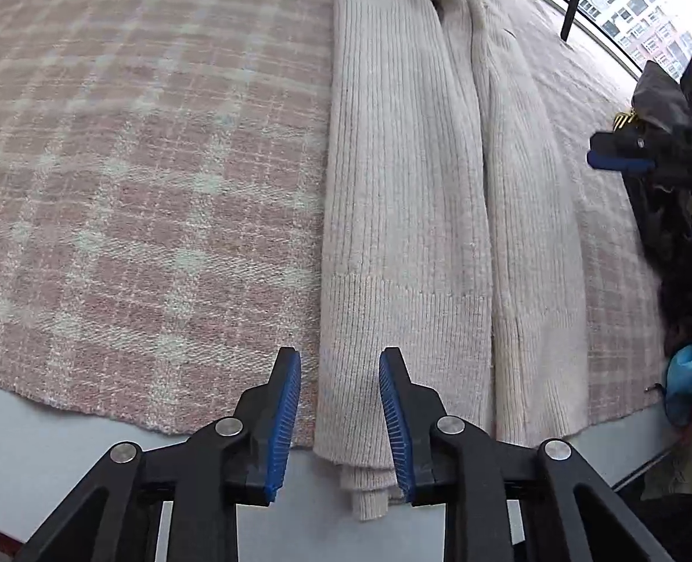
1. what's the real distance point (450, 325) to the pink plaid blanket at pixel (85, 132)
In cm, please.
About 22.2 cm, straight-line.
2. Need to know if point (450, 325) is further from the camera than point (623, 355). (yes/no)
No
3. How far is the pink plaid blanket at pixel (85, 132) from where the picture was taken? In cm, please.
Roughly 14.8 cm.
